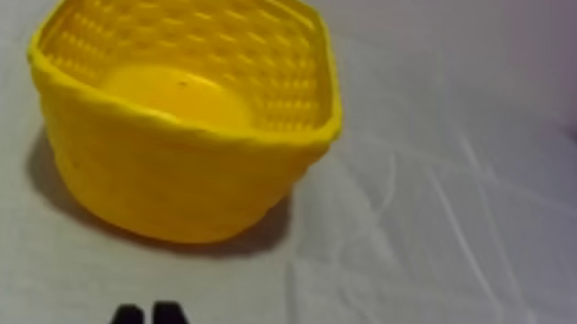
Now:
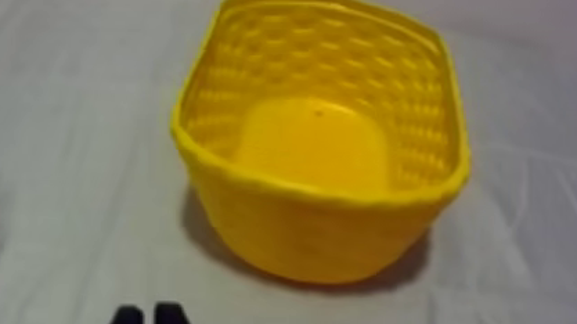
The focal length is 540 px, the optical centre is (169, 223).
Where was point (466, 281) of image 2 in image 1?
[329, 257]
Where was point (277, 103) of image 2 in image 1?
[141, 69]
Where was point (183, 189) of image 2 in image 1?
[32, 138]
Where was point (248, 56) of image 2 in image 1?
[117, 15]
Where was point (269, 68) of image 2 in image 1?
[137, 32]
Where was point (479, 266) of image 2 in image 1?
[342, 244]
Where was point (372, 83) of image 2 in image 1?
[242, 58]
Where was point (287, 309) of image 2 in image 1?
[132, 265]
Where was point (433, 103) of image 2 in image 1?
[305, 78]
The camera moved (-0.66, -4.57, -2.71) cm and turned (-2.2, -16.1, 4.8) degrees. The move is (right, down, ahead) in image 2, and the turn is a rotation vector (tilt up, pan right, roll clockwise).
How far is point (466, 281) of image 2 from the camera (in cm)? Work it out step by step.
Same point in image 1: (329, 257)
Lens distortion: too large to triangulate
Depth by eye ≈ 34.7 cm
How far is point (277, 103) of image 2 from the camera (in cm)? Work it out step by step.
Same point in image 1: (141, 69)
Lens distortion: small
With the camera's turn undone = (141, 69) rotated by (2.2, 16.1, -4.8) degrees = (281, 39)
Shift in y = 39 − 103 = -64 px
Pixels from centre = 39 − 223 = -184 px
Depth = (focal length × move down − pixels from centre × move ahead) / shift = (540 × (-4.57) − (-184) × (-2.71)) / (-64) = (-2467.8 − 498.64) / (-64) = -2966.44 / (-64) = 46.4 cm
